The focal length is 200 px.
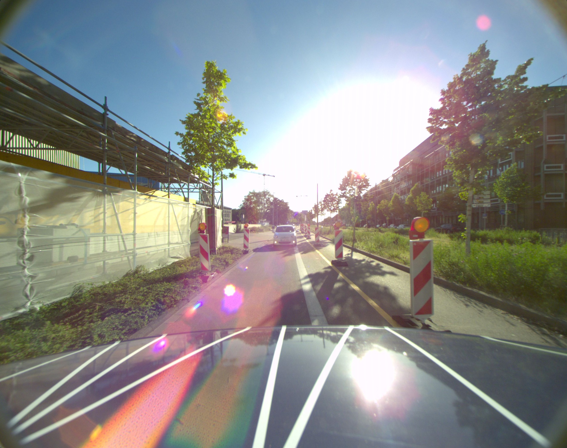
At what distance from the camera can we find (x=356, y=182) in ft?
51.1

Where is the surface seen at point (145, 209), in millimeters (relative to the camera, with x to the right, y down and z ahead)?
(-3595, -437, 5131)

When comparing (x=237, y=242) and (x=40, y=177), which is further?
(x=237, y=242)

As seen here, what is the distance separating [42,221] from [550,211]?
50.9 meters

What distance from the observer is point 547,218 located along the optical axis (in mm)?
29083

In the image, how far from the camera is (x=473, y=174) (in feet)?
17.8

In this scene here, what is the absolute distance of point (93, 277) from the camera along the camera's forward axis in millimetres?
3816

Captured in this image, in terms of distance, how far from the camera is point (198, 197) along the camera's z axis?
9.83 metres

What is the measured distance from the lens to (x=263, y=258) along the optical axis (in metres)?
9.97

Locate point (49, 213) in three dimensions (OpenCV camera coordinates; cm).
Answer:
(-621, -34, 526)

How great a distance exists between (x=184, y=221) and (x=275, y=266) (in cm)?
372

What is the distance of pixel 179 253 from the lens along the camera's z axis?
678cm

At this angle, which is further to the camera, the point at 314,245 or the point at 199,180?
the point at 314,245

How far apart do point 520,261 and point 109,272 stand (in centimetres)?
874

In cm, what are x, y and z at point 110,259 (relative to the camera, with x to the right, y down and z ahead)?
(-386, 75, 441)

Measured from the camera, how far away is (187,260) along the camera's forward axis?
7.33 m

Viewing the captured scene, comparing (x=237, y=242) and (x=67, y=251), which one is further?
(x=237, y=242)

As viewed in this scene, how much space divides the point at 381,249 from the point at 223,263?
810 centimetres

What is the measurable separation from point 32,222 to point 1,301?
11.2 feet

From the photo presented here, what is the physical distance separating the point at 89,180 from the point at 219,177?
4.01 m

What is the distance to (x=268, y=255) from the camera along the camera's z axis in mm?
10618

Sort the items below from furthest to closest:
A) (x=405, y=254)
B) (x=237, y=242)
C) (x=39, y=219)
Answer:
(x=237, y=242) > (x=405, y=254) > (x=39, y=219)

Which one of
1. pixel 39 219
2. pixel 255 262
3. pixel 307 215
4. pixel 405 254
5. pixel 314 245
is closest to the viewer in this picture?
pixel 39 219
